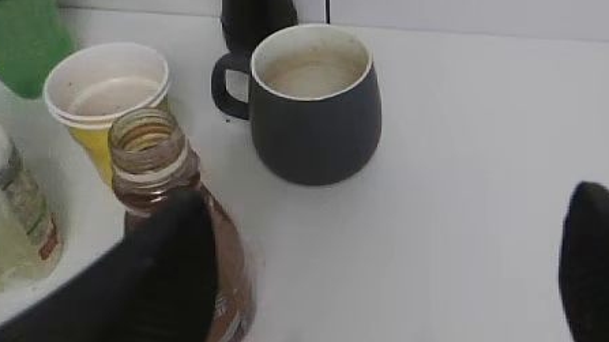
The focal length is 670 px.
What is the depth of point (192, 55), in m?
0.551
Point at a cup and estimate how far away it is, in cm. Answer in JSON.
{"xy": [312, 108], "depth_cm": 39.8}
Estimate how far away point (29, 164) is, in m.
0.461
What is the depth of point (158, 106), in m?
0.421
